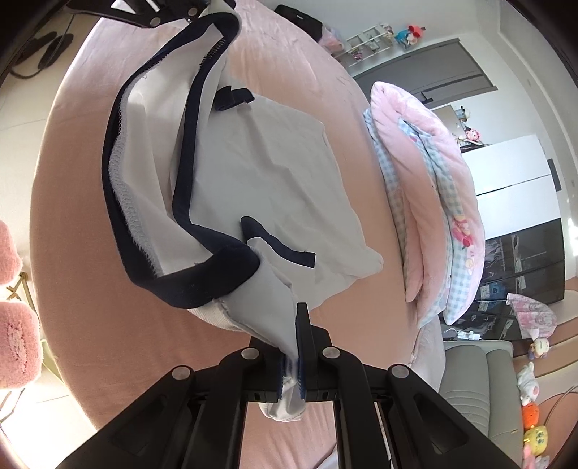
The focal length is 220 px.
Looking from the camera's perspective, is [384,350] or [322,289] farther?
[384,350]

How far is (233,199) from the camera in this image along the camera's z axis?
0.204 meters

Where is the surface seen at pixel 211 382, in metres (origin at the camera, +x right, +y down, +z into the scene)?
(-0.026, 0.045, 0.062)

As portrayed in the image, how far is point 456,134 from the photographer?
160.5cm

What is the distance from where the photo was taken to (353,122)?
694mm

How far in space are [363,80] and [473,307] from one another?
3190 mm

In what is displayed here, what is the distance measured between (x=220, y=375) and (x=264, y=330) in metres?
0.024

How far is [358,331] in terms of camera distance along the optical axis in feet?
1.221

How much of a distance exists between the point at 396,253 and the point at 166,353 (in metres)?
0.713

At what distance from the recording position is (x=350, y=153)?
0.558 metres

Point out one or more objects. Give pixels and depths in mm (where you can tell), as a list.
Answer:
- grey shorts (267, 188): 244 mm
- bed (83, 224)

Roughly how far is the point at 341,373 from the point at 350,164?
0.558 metres

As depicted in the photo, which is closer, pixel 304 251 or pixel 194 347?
pixel 194 347

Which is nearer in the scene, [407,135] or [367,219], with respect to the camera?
[367,219]

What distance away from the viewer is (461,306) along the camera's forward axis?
2.054 feet

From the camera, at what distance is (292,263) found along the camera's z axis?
0.776 ft

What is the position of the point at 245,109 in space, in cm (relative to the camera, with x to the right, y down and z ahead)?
(-5.4, -17.5, 23.4)

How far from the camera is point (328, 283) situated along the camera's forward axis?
0.289m
